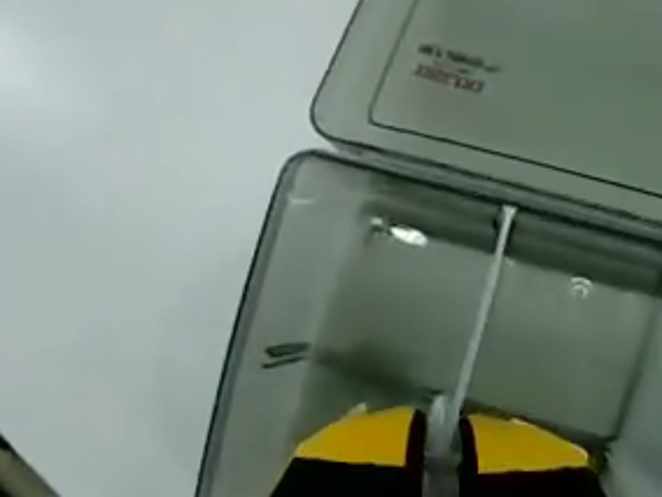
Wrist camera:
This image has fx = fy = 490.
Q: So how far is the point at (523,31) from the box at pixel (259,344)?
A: 4.4 inches
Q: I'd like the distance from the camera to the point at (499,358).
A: 5.5 inches
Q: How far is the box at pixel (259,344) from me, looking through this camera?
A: 5.0 inches
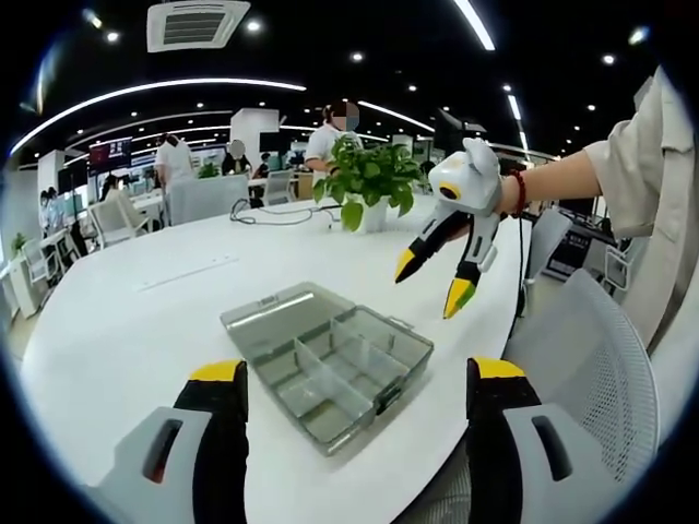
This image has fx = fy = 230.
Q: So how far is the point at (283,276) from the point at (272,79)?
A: 191.0 inches
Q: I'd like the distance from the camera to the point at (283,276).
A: 17.8 inches
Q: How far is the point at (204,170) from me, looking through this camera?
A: 99.5 inches
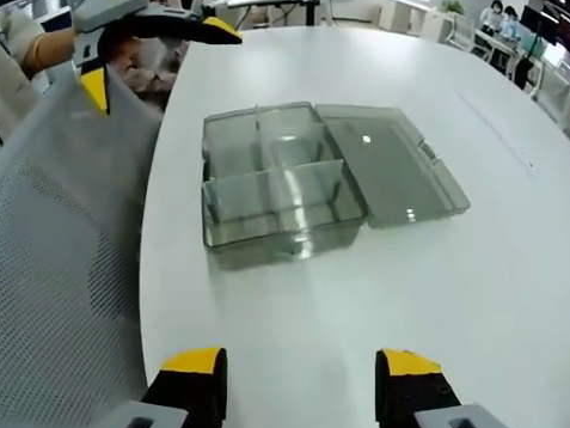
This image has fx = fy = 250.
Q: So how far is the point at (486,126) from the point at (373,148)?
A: 12.5 inches
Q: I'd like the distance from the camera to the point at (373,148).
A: 9.5 inches
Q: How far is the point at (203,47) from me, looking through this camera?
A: 22.2 inches
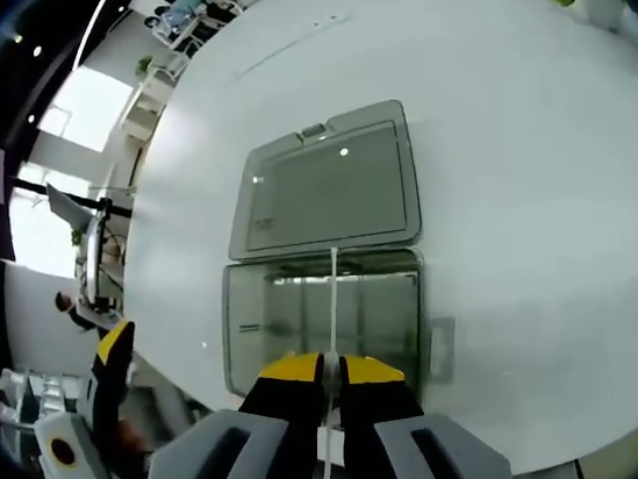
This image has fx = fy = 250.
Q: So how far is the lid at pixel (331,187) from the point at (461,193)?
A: 3.8 inches
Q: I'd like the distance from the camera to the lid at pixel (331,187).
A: 7.2 inches
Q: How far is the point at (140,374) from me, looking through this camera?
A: 48.8 inches
